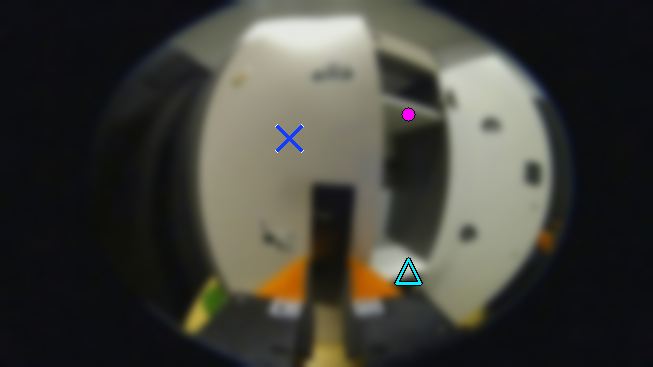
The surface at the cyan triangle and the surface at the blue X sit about 426 millimeters from each other.
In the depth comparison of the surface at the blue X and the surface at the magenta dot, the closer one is the surface at the blue X.
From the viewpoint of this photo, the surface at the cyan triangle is 324 millimeters away.
